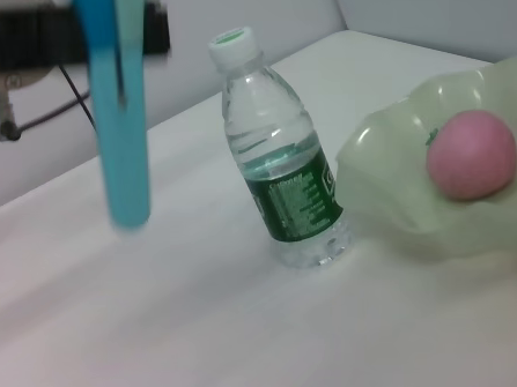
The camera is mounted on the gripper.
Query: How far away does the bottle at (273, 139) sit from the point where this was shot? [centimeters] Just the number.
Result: 46.3
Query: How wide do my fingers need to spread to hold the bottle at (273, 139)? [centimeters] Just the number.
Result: 5.6
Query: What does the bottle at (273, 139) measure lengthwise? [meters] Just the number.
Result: 0.178
